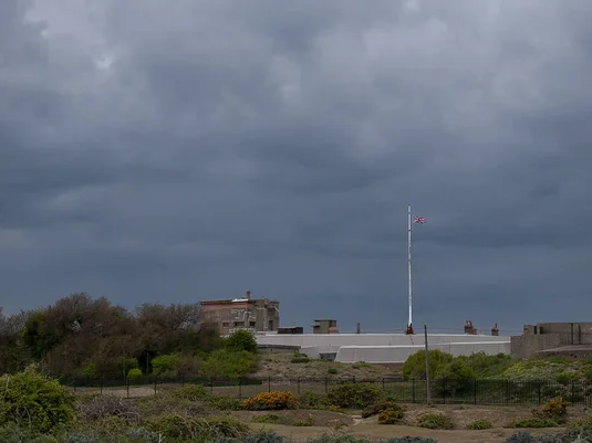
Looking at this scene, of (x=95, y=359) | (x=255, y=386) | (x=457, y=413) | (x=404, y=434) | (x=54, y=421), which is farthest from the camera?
(x=95, y=359)

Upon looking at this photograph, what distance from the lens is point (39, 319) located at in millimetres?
78150

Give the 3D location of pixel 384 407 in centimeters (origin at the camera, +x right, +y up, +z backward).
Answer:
(429, -901, -4191)

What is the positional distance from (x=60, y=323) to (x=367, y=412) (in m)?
43.7

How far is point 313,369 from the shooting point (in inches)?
2719

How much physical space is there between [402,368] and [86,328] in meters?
28.6

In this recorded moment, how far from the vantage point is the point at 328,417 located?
40.9m

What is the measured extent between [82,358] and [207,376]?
43.0ft

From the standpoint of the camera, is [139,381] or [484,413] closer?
[484,413]

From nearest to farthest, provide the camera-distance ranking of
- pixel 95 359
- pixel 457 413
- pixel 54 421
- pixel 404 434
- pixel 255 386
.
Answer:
pixel 54 421 → pixel 404 434 → pixel 457 413 → pixel 255 386 → pixel 95 359

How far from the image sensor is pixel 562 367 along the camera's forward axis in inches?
2265

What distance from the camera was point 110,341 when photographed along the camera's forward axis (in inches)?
2936

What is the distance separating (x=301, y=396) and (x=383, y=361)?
28682mm

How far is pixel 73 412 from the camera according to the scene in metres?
22.4

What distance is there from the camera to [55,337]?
254ft

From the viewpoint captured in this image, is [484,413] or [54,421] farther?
[484,413]

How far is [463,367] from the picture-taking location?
5608 cm

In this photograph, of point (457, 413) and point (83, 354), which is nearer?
point (457, 413)

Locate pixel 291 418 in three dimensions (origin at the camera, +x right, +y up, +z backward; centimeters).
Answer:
(-20, -903, -3962)

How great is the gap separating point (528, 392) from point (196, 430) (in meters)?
32.6

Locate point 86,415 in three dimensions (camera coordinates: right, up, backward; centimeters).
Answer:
(-575, -535, -2371)

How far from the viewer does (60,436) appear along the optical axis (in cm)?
1909

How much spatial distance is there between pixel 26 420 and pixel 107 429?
195 centimetres
